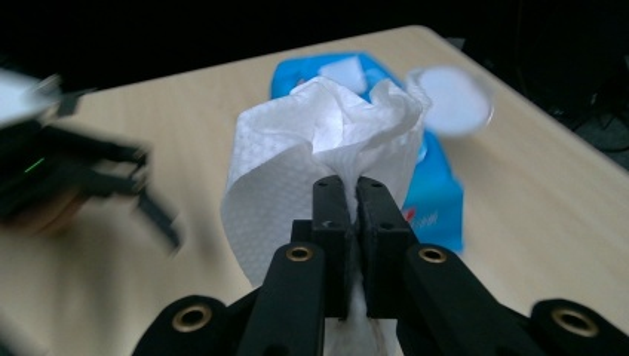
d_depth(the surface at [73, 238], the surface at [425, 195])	0.042 m
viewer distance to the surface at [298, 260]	0.066 m
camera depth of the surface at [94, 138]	0.200 m
